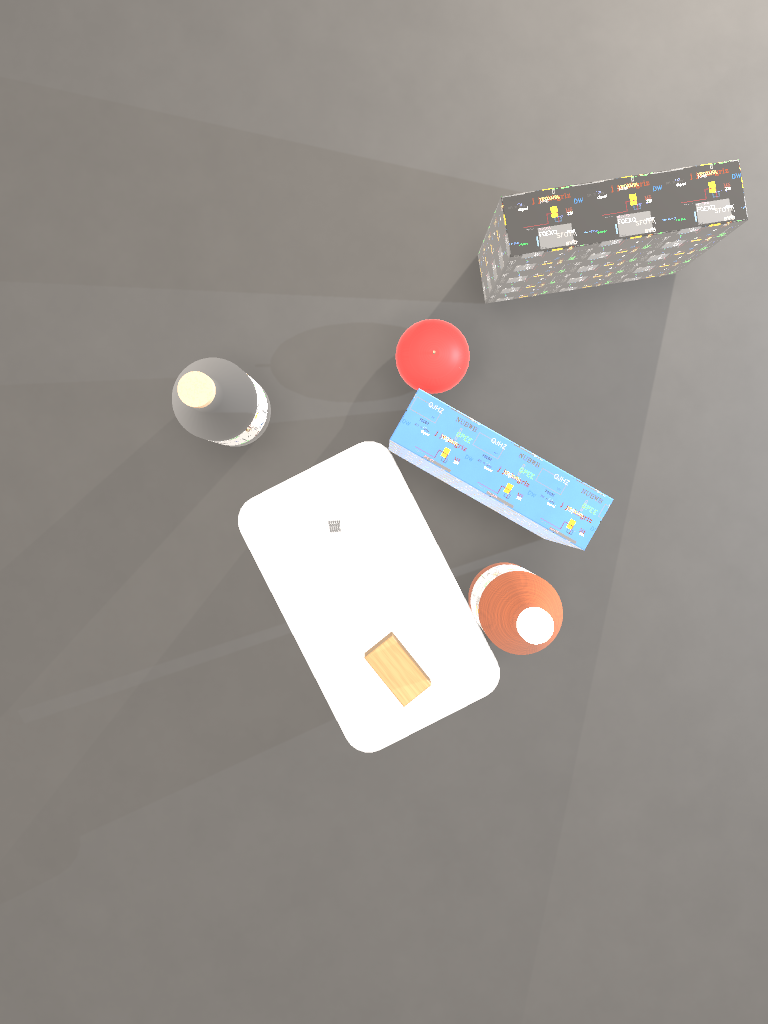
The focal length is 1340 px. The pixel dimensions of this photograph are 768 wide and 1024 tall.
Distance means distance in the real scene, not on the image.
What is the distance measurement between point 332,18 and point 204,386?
20.46 inches

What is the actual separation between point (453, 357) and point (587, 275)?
155mm

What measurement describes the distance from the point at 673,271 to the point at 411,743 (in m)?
0.569

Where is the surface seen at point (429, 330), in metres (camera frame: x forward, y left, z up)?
(1.352, -0.046, 0.184)

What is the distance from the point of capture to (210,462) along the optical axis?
1419mm

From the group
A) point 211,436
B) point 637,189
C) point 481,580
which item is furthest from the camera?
point 481,580

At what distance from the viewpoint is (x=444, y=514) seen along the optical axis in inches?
55.89

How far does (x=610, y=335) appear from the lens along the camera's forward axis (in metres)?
1.417

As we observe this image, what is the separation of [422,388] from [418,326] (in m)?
0.063

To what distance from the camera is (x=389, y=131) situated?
55.66 inches

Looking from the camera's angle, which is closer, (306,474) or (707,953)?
(306,474)

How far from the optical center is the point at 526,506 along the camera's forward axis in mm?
1132

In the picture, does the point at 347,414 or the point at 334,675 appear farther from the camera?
the point at 347,414

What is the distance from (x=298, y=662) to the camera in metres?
1.422

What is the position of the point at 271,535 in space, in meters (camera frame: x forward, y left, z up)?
(1.254, 0.106, -0.022)

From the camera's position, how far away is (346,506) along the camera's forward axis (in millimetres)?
1254

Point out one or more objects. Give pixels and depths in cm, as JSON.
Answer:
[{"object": "bottle", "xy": [220, 403], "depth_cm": 117.8}, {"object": "block", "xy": [397, 669], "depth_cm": 121.7}]

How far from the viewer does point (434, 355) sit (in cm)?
134.6
